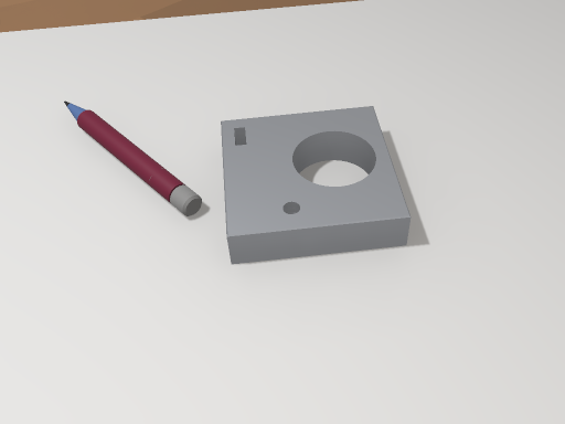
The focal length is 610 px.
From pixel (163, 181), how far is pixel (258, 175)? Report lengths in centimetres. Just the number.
4.2
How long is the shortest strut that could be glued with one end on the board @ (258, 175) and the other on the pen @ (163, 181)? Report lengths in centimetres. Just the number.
1.0
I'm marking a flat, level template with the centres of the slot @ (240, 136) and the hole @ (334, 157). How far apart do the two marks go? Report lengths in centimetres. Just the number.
4.3
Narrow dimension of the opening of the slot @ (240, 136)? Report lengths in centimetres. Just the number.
0.5
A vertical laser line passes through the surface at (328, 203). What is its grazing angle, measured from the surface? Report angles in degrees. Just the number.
90
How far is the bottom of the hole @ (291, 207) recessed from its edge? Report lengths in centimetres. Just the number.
0.6
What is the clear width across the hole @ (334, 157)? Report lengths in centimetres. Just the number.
3.5
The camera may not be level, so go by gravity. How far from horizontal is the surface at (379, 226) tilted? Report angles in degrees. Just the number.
90
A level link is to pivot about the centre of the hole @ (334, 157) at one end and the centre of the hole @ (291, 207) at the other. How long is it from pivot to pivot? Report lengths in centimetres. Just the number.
3.3
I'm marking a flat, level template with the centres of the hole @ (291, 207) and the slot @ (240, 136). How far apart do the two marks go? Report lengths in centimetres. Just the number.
4.9
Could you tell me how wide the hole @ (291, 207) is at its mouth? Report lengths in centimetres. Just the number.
0.7
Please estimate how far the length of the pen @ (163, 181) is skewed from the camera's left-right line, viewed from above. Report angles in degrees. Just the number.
46
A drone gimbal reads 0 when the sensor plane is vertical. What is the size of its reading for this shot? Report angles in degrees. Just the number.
46
